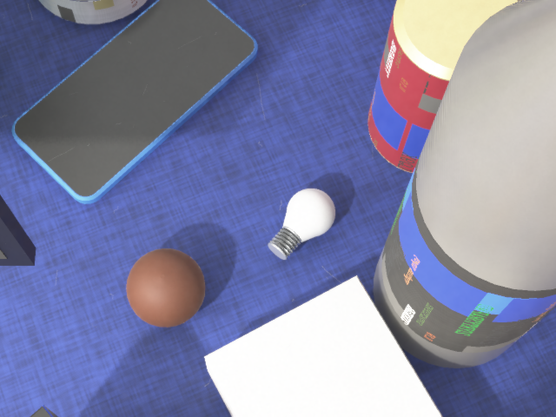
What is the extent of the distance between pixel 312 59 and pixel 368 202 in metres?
0.100

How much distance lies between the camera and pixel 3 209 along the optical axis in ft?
1.170

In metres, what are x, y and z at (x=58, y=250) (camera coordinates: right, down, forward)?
(-0.126, 0.024, 0.551)

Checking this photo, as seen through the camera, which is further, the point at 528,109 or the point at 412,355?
the point at 412,355

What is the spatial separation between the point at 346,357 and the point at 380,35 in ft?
0.717

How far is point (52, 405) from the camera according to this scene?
0.519 m

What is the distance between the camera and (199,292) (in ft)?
1.681

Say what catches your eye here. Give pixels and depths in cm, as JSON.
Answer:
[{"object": "bulb", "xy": [303, 221], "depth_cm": 53.5}, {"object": "ball", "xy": [165, 287], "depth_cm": 50.1}, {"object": "phone", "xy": [133, 95], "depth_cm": 57.8}]

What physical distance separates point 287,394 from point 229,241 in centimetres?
10.8

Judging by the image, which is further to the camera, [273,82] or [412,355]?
[273,82]

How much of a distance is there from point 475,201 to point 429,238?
0.063m

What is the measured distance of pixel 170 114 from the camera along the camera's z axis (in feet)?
1.882

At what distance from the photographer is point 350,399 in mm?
484

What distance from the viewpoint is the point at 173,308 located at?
1.653 feet

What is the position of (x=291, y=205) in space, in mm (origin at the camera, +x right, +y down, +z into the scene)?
(8, -2, 541)

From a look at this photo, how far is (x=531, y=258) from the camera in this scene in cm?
35.2

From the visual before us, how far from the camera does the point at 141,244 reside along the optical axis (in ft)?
1.814
